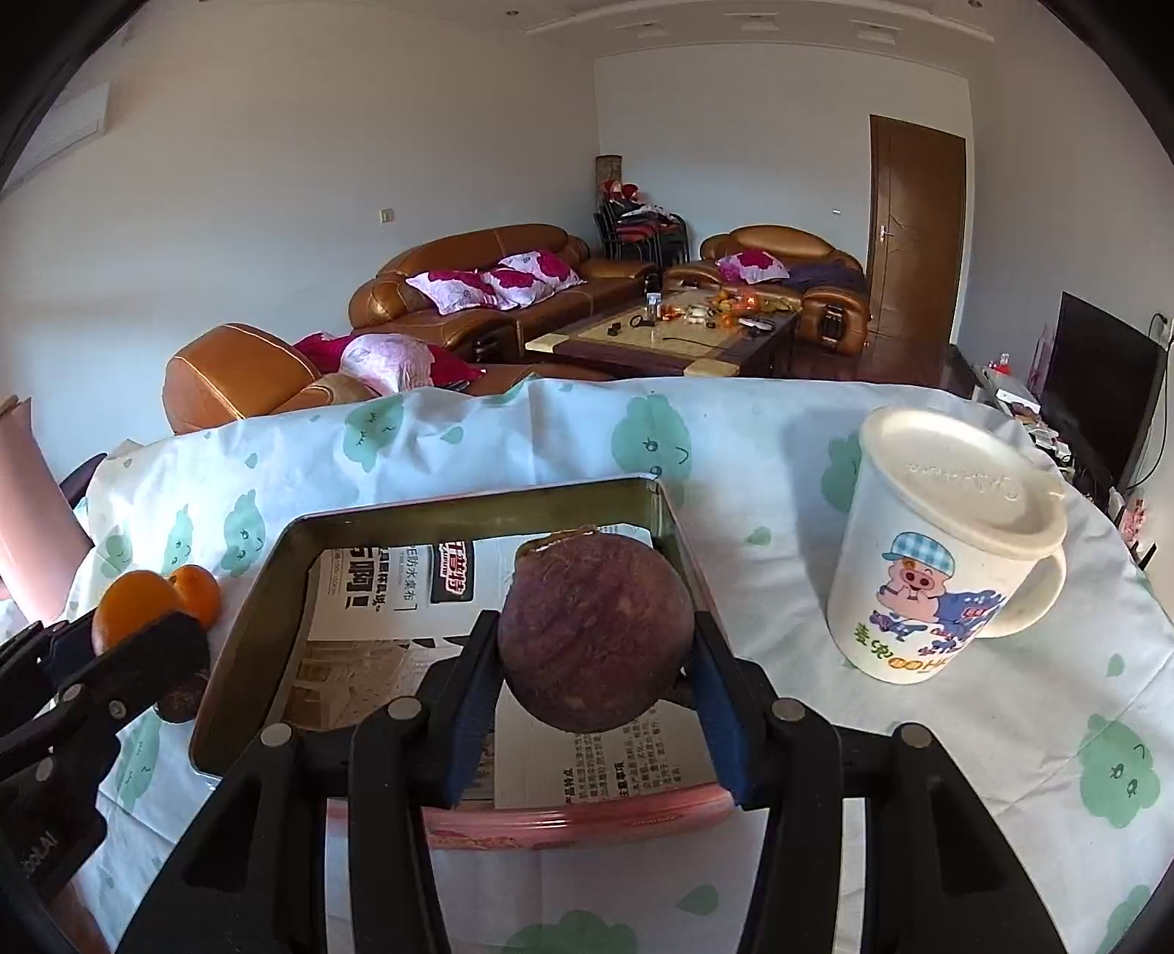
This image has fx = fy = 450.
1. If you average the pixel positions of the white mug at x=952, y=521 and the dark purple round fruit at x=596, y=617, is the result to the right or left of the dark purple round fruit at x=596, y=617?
right
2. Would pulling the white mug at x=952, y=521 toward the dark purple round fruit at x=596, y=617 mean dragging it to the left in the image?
yes
